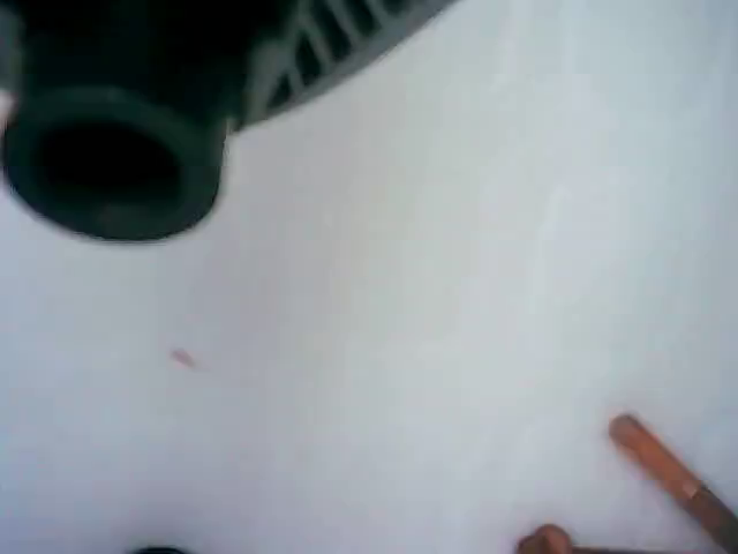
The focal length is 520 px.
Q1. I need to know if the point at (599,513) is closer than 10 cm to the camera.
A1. No.

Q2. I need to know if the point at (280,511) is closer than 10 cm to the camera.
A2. No.

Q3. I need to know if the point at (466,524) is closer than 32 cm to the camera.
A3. Yes.

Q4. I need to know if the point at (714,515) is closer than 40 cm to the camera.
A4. Yes.

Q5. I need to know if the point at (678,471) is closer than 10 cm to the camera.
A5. No.

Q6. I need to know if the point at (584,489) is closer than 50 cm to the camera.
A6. Yes.

